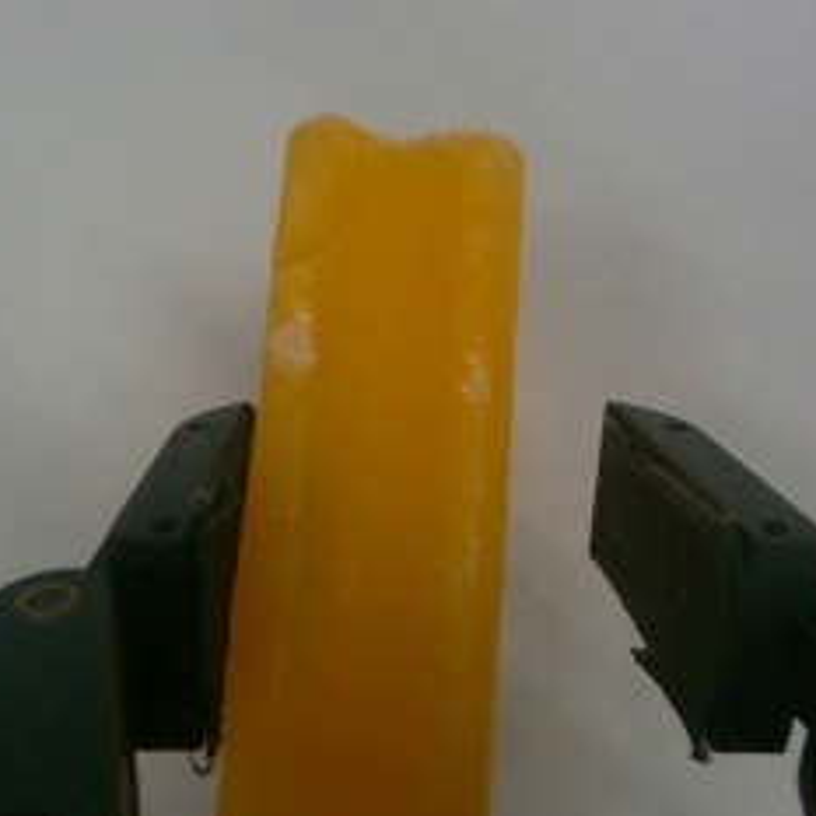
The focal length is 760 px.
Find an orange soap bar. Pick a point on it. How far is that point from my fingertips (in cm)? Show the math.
Where the fingertips would meet: pixel (423, 464), depth ≈ 11.2 cm
Orange soap bar: pixel (362, 674), depth ≈ 7.1 cm
Ahead = object depth - fingertip depth = 7.1 - 11.2 = -4.1 cm
Right of the fingertips ≈ -0.9 cm
Down from the fingertips ≈ 1.7 cm
Straight-line distance = √(ahead² + right² + down²) = √((-4.1)² + (-0.9)² + 1.7²) = 4.5 cm
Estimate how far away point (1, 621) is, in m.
0.062
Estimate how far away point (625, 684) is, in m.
0.141
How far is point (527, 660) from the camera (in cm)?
14.2
